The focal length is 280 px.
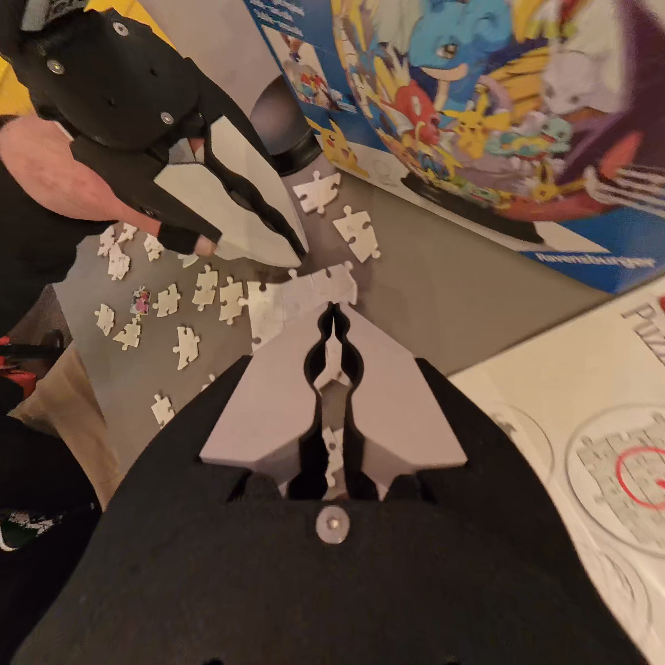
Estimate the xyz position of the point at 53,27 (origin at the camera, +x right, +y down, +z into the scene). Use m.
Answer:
(-0.121, -0.133, 0.121)

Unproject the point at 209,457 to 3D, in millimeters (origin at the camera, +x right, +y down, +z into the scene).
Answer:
(-28, 29, 64)

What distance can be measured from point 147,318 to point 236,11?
323mm

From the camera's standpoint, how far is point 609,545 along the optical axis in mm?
125

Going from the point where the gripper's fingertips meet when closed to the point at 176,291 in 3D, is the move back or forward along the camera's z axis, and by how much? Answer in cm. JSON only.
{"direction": "forward", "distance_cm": 11.9}

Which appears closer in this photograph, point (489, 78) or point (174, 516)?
point (174, 516)

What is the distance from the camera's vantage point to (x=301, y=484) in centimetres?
19.1

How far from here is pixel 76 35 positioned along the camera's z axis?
0.416 ft

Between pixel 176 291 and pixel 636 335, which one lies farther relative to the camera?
pixel 176 291

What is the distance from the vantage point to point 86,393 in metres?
0.339

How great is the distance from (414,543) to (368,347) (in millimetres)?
61

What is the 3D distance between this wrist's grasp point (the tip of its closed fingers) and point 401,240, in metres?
0.070

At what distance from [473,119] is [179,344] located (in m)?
0.266

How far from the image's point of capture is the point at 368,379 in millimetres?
86

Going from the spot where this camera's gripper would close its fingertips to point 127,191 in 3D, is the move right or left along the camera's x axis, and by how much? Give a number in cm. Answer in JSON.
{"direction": "left", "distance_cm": 10.2}

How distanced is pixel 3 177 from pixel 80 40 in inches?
3.58

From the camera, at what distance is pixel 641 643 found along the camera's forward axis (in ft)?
0.384

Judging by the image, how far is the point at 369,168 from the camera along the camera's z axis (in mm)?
176

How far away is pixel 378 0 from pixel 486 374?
156 mm

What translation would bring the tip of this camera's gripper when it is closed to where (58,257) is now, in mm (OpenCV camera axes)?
(-207, -42, 58)

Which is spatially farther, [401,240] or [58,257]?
[58,257]

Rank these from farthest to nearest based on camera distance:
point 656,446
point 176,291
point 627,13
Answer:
1. point 176,291
2. point 656,446
3. point 627,13

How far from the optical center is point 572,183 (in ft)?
0.303

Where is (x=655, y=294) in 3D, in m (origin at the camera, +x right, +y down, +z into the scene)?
(0.146, -0.017, 0.126)

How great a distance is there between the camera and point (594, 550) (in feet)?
0.415

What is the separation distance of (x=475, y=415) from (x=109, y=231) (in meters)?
0.426

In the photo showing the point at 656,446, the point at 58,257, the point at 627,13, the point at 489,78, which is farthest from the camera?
the point at 58,257
